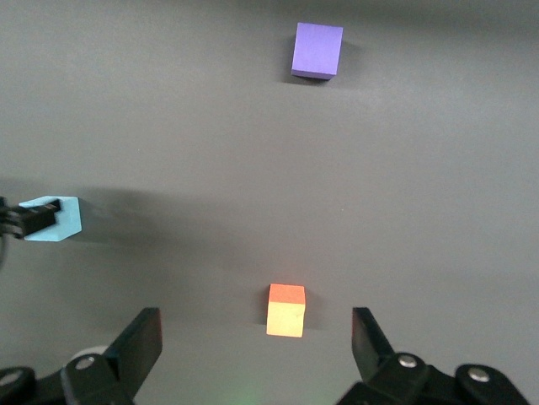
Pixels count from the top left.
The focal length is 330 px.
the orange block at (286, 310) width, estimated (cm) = 6.2
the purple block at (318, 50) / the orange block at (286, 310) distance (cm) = 39.4
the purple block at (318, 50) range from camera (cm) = 44.0
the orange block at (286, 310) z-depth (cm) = 53.2
